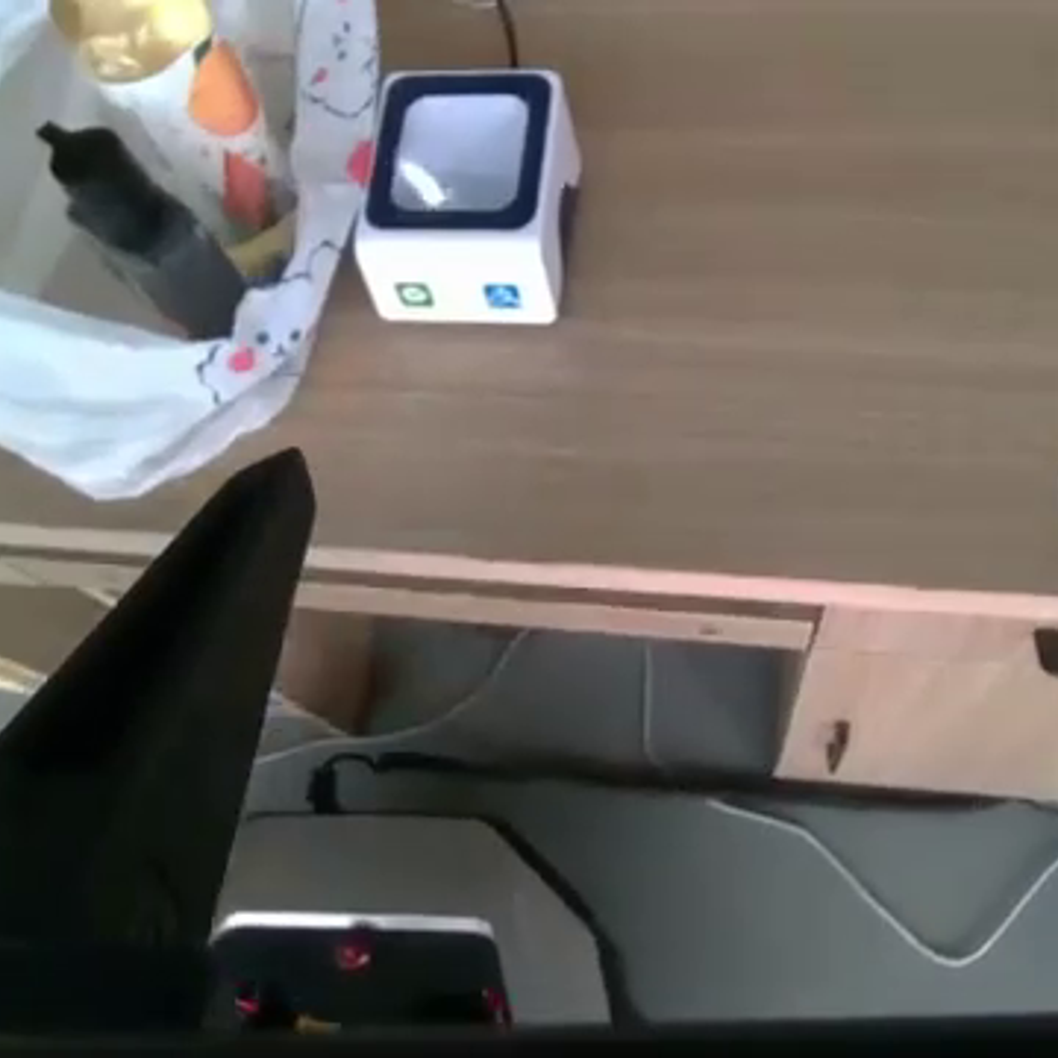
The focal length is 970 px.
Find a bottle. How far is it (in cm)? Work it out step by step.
Position in the image: (163, 254)
Endpoints: (107, 258), (171, 197)
Size in pixels = sqrt((171 - 107)**2 + (258 - 197)**2) = 88 px
Real size ~ 3.8 cm
Depth = focal length * real size / size in pixels = 970 * 3.8 / 88 = 41.9 cm
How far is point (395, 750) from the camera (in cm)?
114.0
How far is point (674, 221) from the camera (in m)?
0.514
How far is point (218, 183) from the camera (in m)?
0.482
